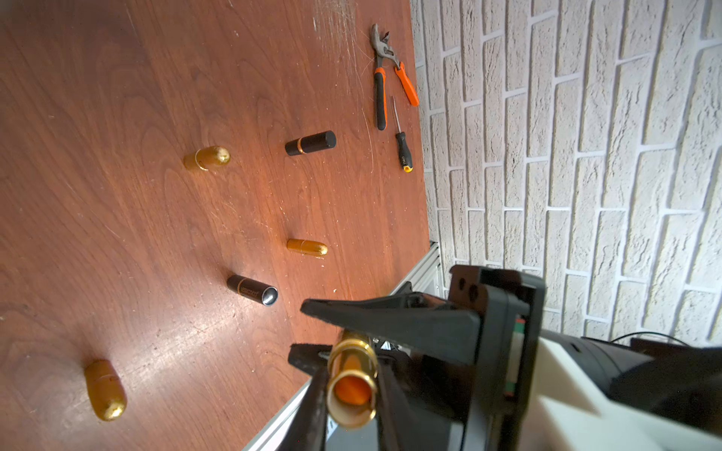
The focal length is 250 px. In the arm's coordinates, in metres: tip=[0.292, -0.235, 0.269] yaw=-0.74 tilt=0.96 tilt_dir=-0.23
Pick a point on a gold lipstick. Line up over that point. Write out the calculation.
Gold lipstick: at (351, 387)
Where the gripper would land: (159, 277)
Error right in the image ~ -0.011 m, after correcting for the viewing angle (in raw pixels, the point is right of the landing spot)
Error up in the image ~ 0.005 m, after correcting for the viewing angle (in raw pixels, the point is below the landing spot)
Image right, in the arm's axes = (cos(yaw), sin(yaw)) = (cos(-0.74), sin(-0.74)) = (0.738, -0.674)
Image up, in the arm's axes = (-sin(yaw), cos(yaw)) = (0.674, 0.738)
Move = error right * image right + error up * image up = -0.011 * (0.738, -0.674) + 0.005 * (0.674, 0.738) = (-0.005, 0.011) m
New position = tip + move = (0.292, -0.235) + (-0.005, 0.011) = (0.287, -0.224) m
Length of the move = sqrt((-0.005)**2 + 0.011**2) = 0.012 m
Lined up before moving (within 0.02 m)? 0.012 < 0.02, so yes
